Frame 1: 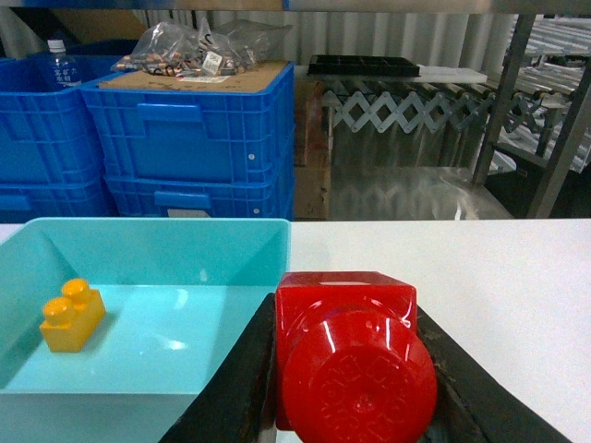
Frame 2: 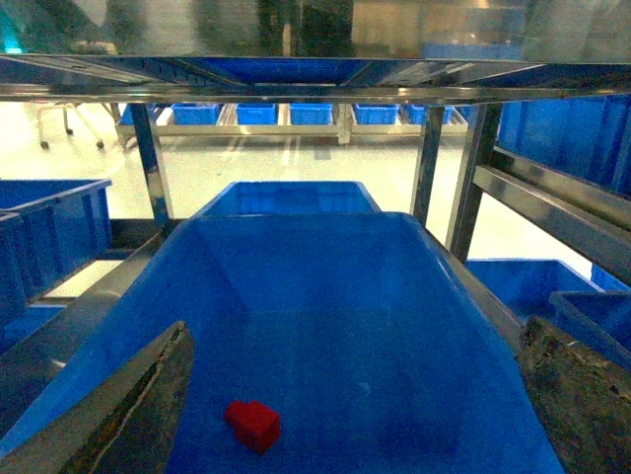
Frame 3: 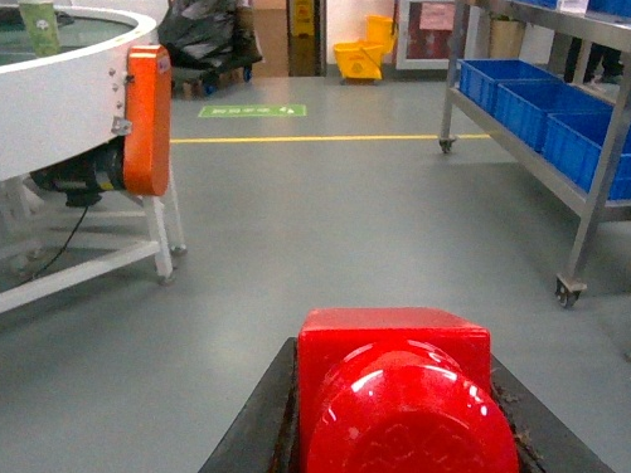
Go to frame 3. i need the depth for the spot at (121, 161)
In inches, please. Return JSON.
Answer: {"value_in": 59.2}
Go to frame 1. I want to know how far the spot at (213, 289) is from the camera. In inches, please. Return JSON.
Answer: {"value_in": 18.8}
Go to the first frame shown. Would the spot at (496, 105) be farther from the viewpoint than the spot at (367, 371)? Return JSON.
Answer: {"value": true}
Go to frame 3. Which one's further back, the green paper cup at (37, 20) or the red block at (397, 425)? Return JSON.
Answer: {"value": "green paper cup"}
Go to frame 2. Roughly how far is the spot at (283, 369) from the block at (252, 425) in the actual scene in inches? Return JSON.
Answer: {"value_in": 4.9}
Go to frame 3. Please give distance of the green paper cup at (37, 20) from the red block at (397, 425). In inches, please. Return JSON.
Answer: {"value_in": 62.6}
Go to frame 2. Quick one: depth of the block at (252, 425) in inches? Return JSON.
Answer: {"value_in": 15.9}
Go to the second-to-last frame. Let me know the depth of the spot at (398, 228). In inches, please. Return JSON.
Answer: {"value_in": 22.9}
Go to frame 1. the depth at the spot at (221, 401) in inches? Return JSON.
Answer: {"value_in": 2.6}
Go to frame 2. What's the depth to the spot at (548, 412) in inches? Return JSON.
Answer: {"value_in": 3.5}
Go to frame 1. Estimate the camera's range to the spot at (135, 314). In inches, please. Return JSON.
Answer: {"value_in": 17.3}
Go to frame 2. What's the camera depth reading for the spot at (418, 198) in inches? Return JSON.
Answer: {"value_in": 40.5}
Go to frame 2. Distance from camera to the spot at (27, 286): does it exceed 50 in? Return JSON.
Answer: {"value": false}
